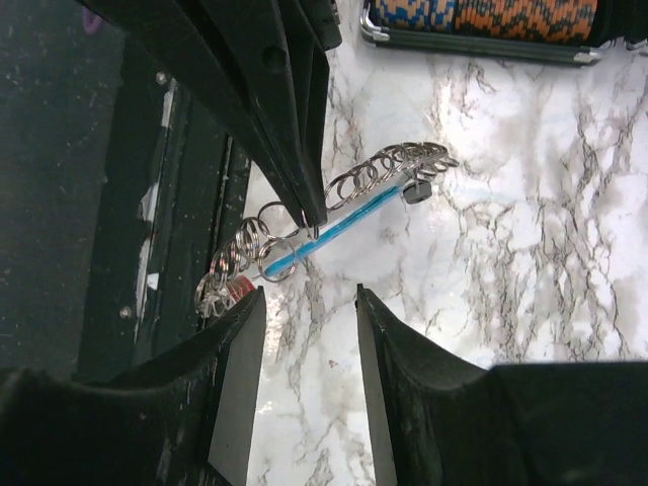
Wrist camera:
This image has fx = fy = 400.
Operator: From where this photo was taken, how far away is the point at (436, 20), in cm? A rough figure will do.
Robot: About 33 centimetres.
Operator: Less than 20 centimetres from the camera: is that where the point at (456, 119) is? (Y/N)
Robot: N.
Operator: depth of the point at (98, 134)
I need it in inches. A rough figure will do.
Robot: The point at (98, 134) sits about 16 inches away.
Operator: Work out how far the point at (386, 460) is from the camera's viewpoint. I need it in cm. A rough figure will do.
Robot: Its depth is about 9 centimetres.
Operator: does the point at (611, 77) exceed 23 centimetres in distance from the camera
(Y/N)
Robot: Y.
